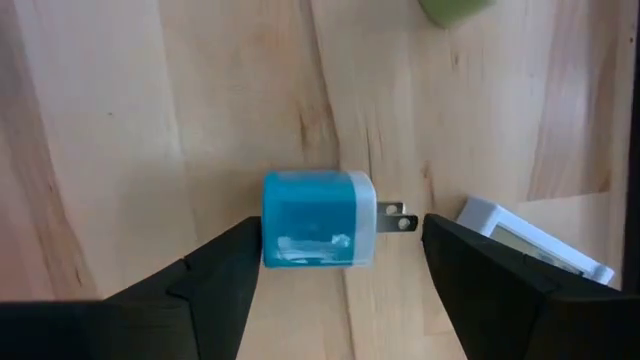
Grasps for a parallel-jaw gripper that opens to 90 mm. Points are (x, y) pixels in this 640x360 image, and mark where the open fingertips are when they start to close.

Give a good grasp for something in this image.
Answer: [[235, 206], [386, 204]]

